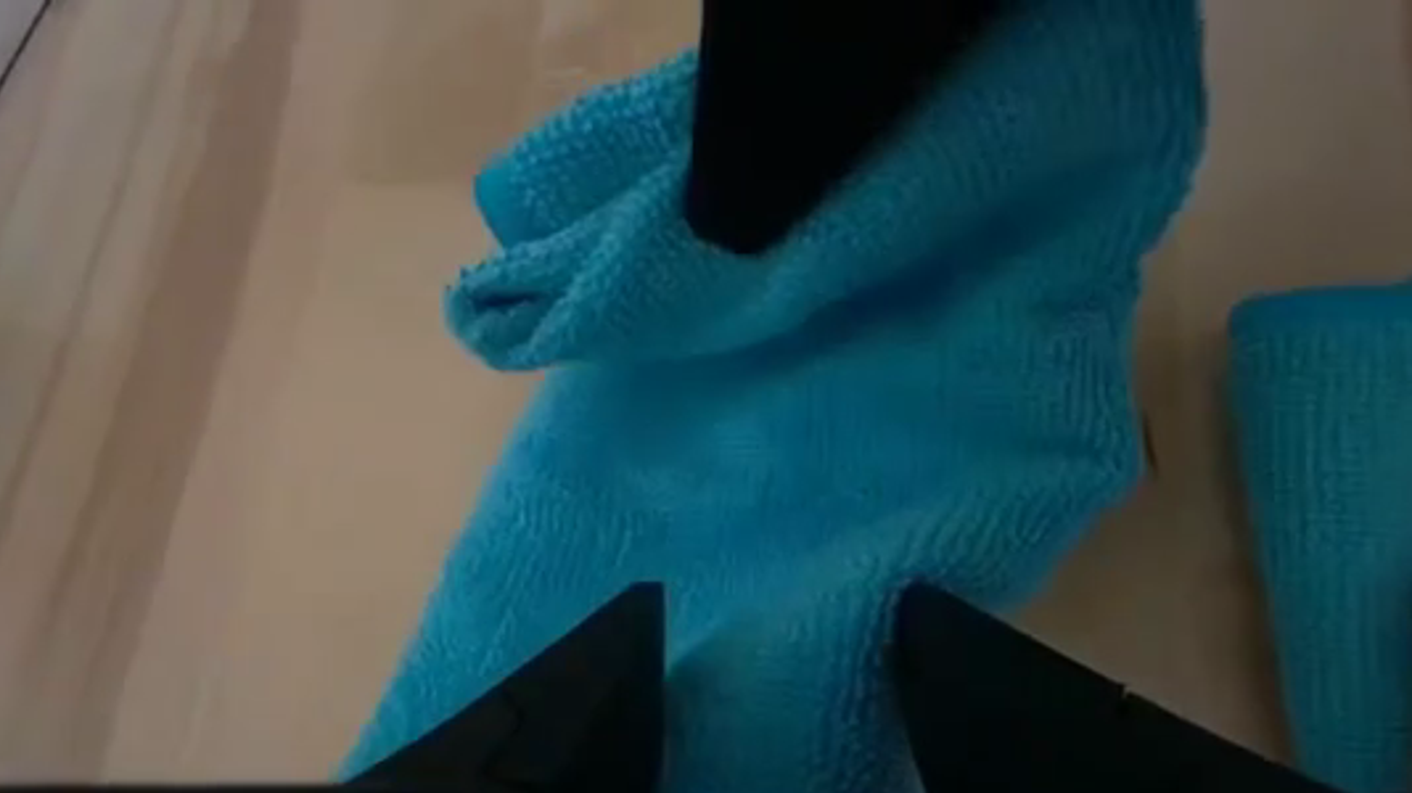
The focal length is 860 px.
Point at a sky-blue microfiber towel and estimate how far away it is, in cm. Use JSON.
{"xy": [1392, 379], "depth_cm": 12.5}
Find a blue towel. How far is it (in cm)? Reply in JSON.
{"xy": [828, 426], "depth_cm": 12.5}
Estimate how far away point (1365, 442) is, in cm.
12.2
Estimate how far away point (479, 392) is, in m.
0.178
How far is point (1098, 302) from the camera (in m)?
0.120
